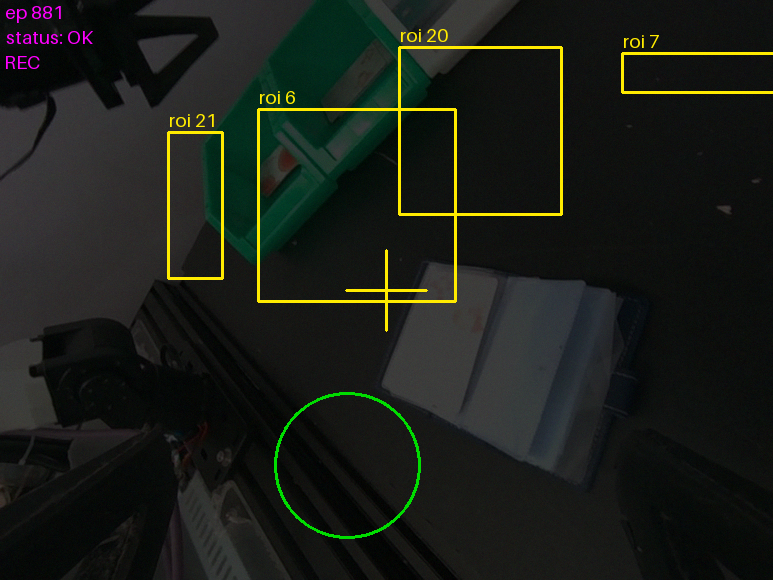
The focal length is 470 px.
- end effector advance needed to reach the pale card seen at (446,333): 0.192 metres
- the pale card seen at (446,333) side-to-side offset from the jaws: Right 0.035 metres
